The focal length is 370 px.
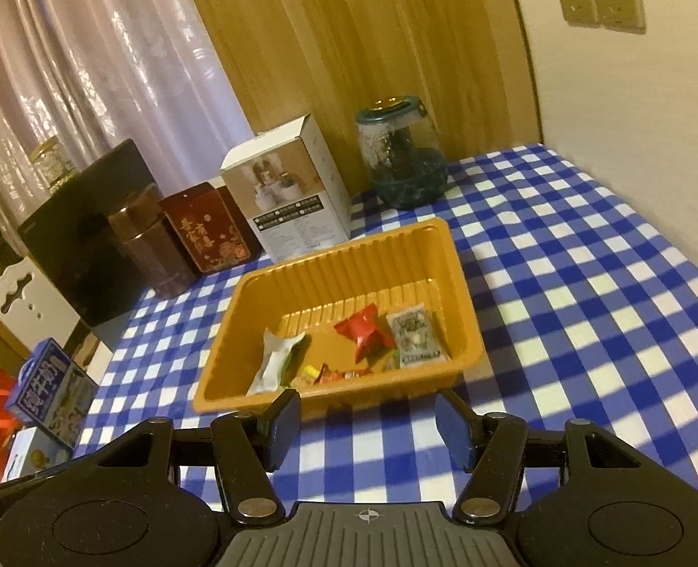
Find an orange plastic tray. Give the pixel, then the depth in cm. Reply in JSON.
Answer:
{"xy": [464, 306], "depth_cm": 31.0}

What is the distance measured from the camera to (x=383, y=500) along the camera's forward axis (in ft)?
0.87

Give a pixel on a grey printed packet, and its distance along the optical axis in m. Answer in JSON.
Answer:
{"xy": [418, 335], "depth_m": 0.358}

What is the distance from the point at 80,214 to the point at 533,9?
3.301 feet

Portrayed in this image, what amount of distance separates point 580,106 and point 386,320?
444 mm

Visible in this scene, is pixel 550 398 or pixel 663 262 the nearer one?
pixel 550 398

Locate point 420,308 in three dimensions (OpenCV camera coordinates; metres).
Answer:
(0.074, 0.026, 0.389)

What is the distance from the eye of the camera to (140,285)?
2.836 feet

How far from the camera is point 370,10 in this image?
49.3 cm

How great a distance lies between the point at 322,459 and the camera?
1.035ft

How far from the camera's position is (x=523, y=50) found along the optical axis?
1.728 ft

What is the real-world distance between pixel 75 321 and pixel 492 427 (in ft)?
5.60

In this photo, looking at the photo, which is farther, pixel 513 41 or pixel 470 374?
pixel 513 41

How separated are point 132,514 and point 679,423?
346 mm

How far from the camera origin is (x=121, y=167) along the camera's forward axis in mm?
835

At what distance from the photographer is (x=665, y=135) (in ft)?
0.97

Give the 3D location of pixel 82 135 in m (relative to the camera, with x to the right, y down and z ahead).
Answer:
(-1.144, -0.649, 1.244)

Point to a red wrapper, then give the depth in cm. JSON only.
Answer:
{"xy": [366, 332], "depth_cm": 37.3}

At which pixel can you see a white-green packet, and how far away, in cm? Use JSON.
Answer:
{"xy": [275, 361], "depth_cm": 40.4}

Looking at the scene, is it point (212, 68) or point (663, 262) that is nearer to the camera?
point (663, 262)

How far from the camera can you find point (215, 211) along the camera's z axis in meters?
0.58
